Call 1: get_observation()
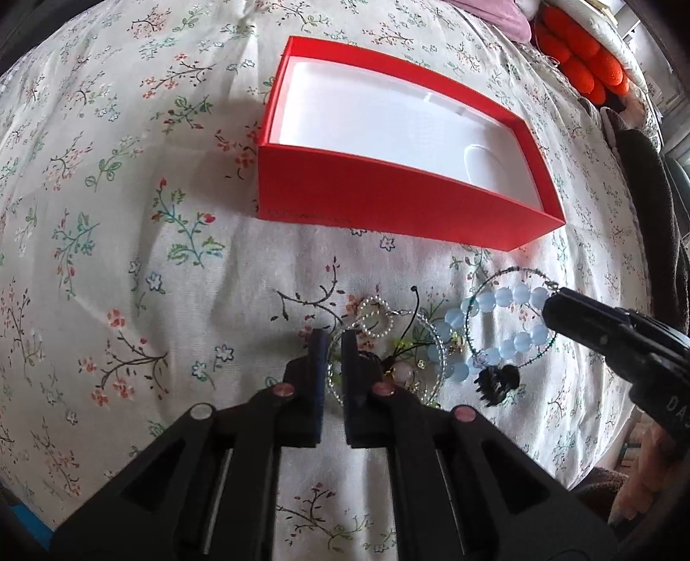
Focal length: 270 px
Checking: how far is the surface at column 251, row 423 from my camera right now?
6.3 cm
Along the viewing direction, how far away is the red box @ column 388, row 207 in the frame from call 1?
11.8 cm
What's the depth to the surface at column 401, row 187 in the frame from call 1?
10.1 cm
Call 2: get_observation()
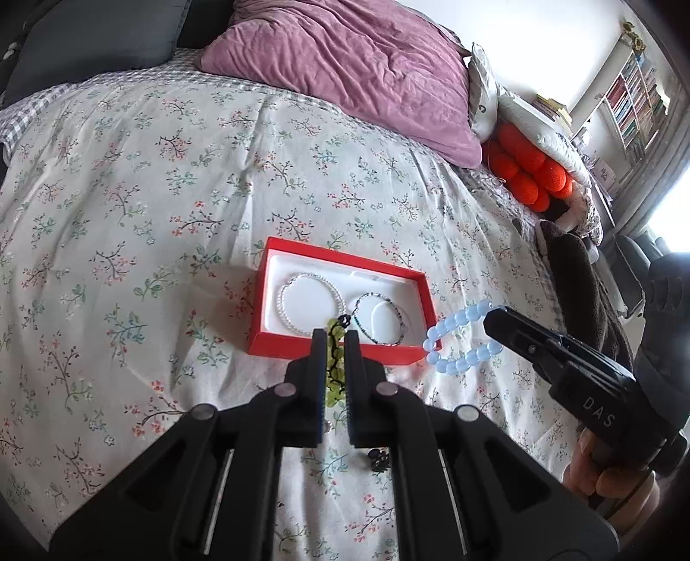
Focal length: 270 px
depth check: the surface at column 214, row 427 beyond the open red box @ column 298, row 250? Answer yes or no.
no
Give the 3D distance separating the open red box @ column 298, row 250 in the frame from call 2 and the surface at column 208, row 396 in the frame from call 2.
15.4 cm
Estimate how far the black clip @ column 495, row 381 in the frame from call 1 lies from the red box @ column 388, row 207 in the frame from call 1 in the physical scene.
10.9 cm
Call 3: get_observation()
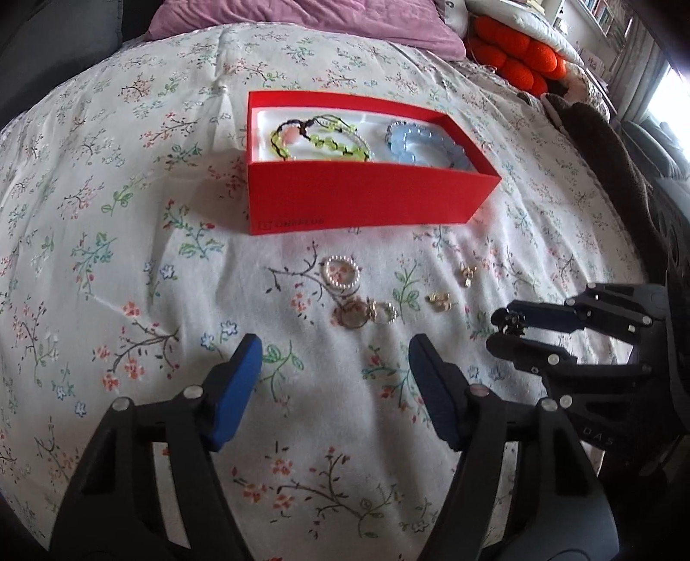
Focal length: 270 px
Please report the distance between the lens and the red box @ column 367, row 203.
15.8 cm
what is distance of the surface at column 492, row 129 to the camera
32.2 cm
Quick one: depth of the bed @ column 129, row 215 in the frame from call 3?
14.0 cm
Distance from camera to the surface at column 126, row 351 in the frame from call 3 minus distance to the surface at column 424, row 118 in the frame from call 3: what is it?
-9.8 cm
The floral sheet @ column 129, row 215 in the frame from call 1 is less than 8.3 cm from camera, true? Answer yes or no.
no
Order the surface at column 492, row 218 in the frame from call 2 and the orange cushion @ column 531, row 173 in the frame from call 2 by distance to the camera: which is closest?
the surface at column 492, row 218 in the frame from call 2
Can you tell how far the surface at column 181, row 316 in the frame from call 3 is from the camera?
12.3 cm
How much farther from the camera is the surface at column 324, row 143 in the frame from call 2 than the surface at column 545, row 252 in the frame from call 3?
17.2 cm
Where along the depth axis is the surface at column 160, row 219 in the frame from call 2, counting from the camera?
24.1 cm
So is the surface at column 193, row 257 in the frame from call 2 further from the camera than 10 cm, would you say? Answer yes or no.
yes
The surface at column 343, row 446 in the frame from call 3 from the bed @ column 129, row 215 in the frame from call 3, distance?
19.4 cm
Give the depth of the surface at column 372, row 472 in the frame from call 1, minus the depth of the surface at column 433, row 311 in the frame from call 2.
-15.5 cm
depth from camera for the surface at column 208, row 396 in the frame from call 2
18.1 cm
